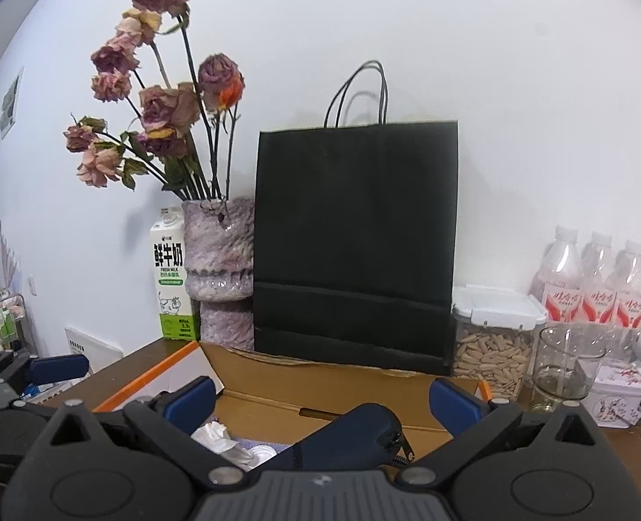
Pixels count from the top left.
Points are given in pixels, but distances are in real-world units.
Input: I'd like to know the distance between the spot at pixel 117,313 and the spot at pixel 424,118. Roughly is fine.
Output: about 88 centimeters
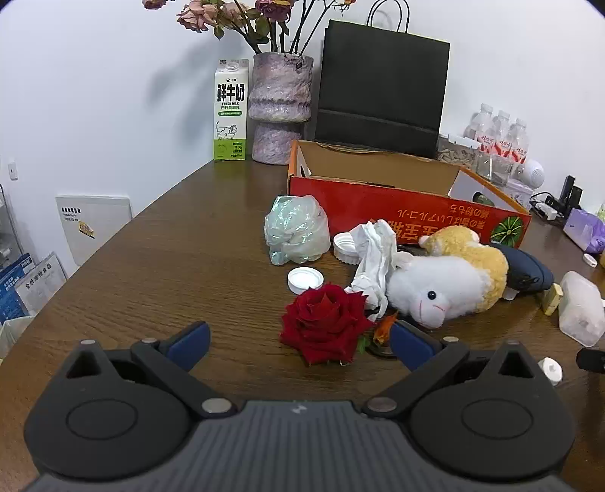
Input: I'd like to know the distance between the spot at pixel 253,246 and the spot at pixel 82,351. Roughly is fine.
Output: about 24 centimeters
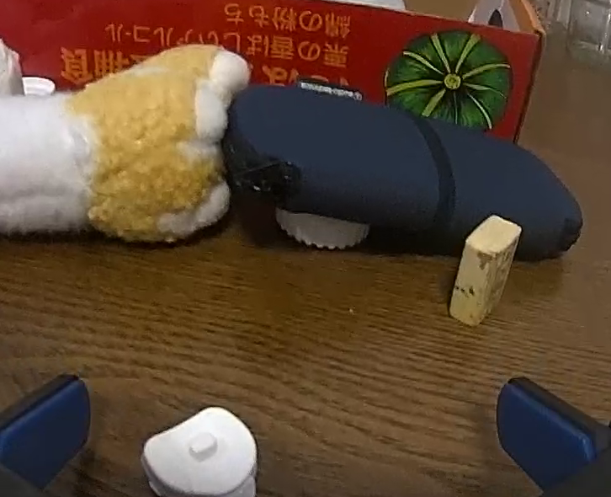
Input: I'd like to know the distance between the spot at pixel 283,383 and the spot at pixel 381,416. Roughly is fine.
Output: about 3 centimeters
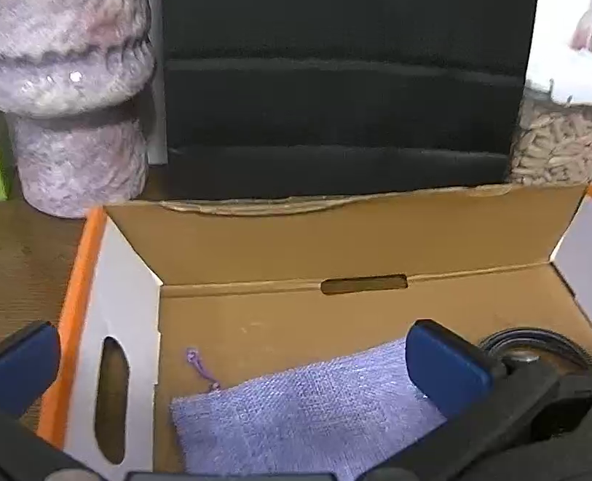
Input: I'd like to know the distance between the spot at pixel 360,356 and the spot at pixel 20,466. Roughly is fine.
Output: about 25 centimeters
